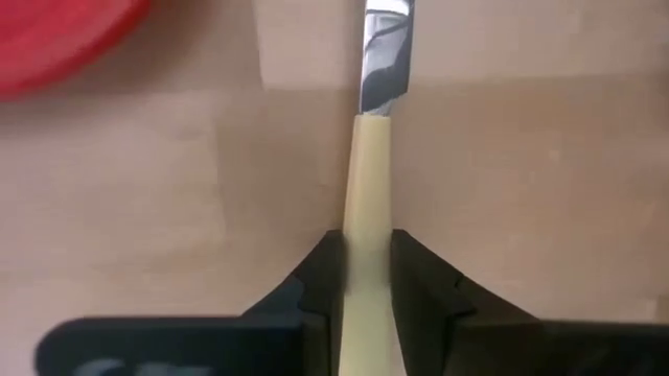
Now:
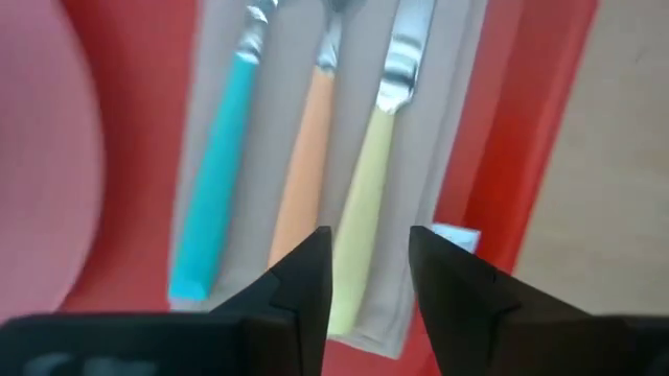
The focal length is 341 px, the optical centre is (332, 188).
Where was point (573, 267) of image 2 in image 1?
out of view
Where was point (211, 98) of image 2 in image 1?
out of view
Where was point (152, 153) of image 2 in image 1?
out of view
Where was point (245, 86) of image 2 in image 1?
out of view
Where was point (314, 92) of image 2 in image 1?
out of view
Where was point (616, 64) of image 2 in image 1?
out of view
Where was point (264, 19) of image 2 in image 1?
out of view
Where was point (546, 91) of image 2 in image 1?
out of view
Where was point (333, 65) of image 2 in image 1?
out of view
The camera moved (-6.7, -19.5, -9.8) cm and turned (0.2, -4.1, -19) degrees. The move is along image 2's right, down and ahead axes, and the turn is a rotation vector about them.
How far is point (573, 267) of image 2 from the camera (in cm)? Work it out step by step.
In image 1: out of view, so can't triangulate
Depth: about 18.4 cm
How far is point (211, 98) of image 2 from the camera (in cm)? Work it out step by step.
In image 1: out of view, so can't triangulate
Depth: about 14.8 cm
